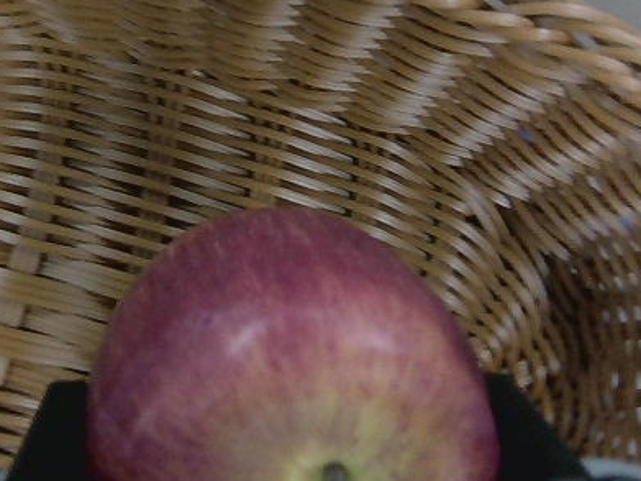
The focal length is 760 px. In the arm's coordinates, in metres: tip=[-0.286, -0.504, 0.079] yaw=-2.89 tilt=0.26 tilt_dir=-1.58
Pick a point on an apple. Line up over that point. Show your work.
Apple: pixel (287, 380)
Where the gripper would land: (275, 407)
Error right in the image ~ -0.002 m
Error up in the image ~ 0.012 m
Image right, in the arm's axes = (cos(yaw), sin(yaw)) = (cos(-2.89), sin(-2.89)) = (-0.969, -0.249)
Image up, in the arm's axes = (-sin(yaw), cos(yaw)) = (0.249, -0.969)
Move = error right * image right + error up * image up = -0.002 * (-0.969, -0.249) + 0.012 * (0.249, -0.969) = (0.005, -0.011) m
Goal = tip + move = (-0.286, -0.504) + (0.005, -0.011) = (-0.281, -0.515) m
Length of the move = sqrt(0.005**2 + (-0.011)**2) = 0.012 m
Lined up to begin with (within 0.02 m)? 0.012 < 0.02, so yes
